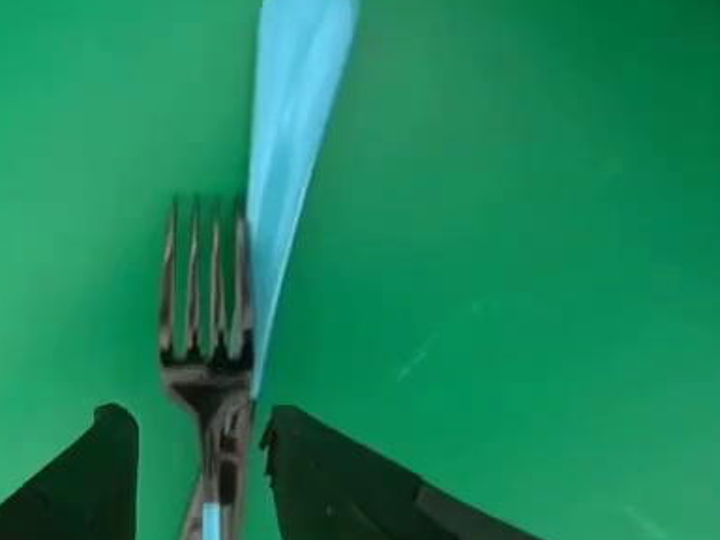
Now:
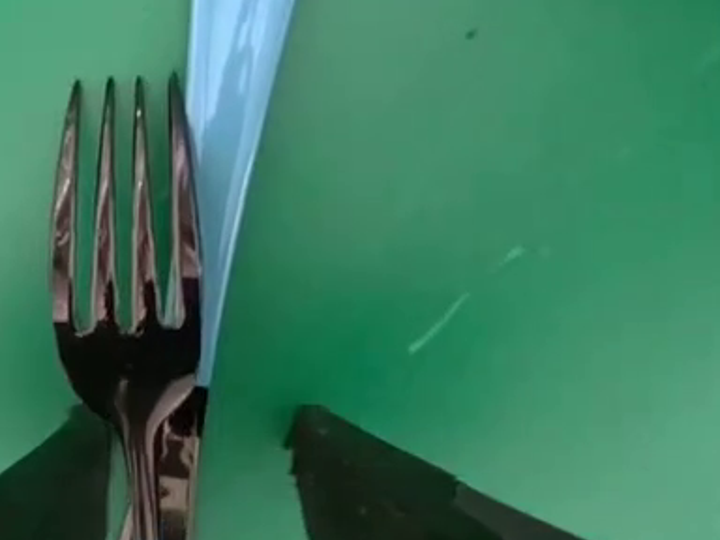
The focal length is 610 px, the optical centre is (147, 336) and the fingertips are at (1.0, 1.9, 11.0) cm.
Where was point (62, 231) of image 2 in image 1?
[167, 291]
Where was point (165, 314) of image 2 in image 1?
[231, 350]
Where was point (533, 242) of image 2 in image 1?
[487, 299]
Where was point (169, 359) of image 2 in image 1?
[233, 373]
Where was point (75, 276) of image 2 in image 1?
[174, 322]
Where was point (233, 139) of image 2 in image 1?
[277, 226]
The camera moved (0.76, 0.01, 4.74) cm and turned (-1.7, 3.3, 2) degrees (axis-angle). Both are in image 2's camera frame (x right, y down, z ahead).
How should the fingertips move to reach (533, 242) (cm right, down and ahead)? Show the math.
Match in image 1: (487, 299)
Lens distortion: small
Without the rotation = (487, 299) rotated by (1.7, -3.3, -2) degrees = (441, 271)
Disparity in x = 441 - 533 = -92 px
Pixels from centre = 441 - 147 = 294 px
Depth = (focal length * move right - pixels from centre * move ahead) / disparity = (610 * 0.76 - 294 * 4.74) / (-92) = (463.6 - 1393.56) / (-92) = -929.96 / (-92) = 10.1 cm
Right of the camera = (x - centre x) * depth / focal length = (533 - 147) * 10.1 / 610 = 6.4 cm
Down from the camera = (y - centre y) * depth / focal length = (242 - 336) * 10.1 / 610 = -1.6 cm
Offset = (right, down, depth) - fingertips = (6.4, -1.6, 10.1) - (1.0, 1.9, 11.0) = (5.4, -3.5, -0.9) cm
Between the fingers? no
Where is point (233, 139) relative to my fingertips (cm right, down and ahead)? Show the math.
Match in image 1: (277, 226)
Lens distortion: small
Without the rotation = (277, 226) rotated by (1.7, -3.3, -2) degrees = (237, 205)
Disparity in y = 205 - 139 = 66 px
Pixels from centre = 205 - 336 = -131 px
Depth = (focal length * move down - pixels from centre * move ahead) / disparity = (610 * 0.01 - (-131) * 4.74) / 66 = (6.1 - (-620.94)) / 66 = 627.04 / 66 = 9.5 cm
Right of the camera = (x - centre x) * depth / focal length = (233 - 147) * 9.5 / 610 = 1.3 cm
Down from the camera = (y - centre y) * depth / focal length = (139 - 336) * 9.5 / 610 = -3.1 cm
Offset = (right, down, depth) - fingertips = (1.3, -3.1, 9.5) - (1.0, 1.9, 11.0) = (0.3, -5.0, -1.5) cm
Between the fingers? no
